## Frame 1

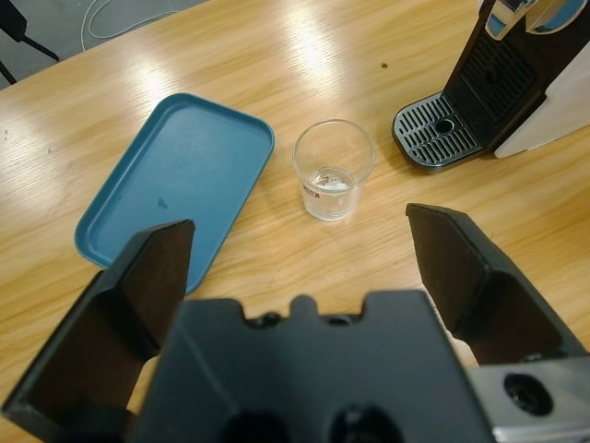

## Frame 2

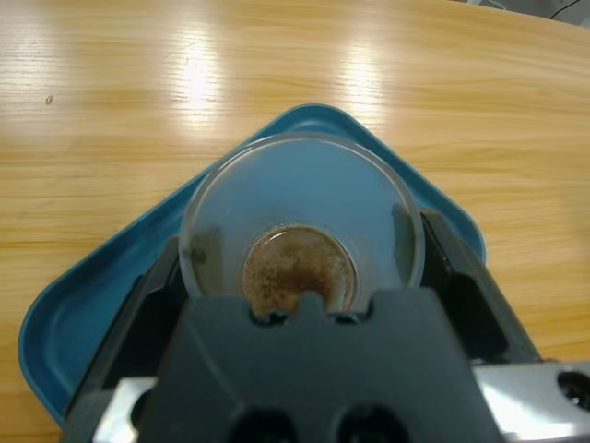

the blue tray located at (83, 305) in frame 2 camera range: 0.15 m.
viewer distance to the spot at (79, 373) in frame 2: 0.13 m.
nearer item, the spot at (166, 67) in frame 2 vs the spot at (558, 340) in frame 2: The spot at (558, 340) in frame 2.
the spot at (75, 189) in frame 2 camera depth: 0.17 m.
